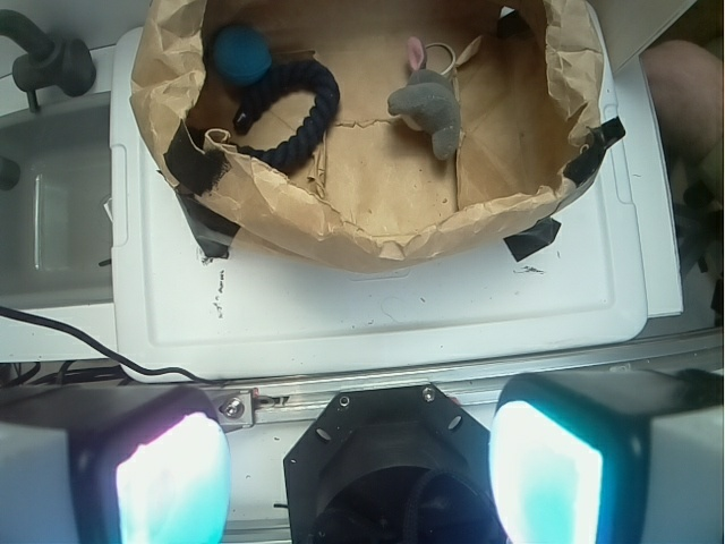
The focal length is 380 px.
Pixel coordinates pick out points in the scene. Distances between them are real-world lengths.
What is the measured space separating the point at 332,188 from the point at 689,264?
0.957 feet

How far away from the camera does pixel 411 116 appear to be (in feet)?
0.827

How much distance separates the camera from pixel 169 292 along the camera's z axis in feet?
0.944

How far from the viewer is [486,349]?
27.7 centimetres

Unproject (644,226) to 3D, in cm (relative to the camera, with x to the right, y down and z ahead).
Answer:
(23.6, -4.1, 27.8)

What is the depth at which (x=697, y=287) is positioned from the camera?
27.3cm

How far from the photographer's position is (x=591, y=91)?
184 millimetres

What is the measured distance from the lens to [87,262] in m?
0.293

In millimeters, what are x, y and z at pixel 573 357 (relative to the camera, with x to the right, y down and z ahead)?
(173, 60, 274)

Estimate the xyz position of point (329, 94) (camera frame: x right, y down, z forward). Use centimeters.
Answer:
(-1.1, -13.6, 27.4)

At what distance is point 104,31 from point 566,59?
350mm

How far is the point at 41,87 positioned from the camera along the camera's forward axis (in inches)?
11.32

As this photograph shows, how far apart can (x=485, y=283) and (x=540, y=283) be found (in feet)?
0.140

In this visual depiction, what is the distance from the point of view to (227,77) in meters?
0.268

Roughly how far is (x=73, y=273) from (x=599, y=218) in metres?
0.422

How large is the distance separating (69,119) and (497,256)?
1.222 ft

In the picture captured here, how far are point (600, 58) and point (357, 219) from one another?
18.0cm

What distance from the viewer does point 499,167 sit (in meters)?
0.287
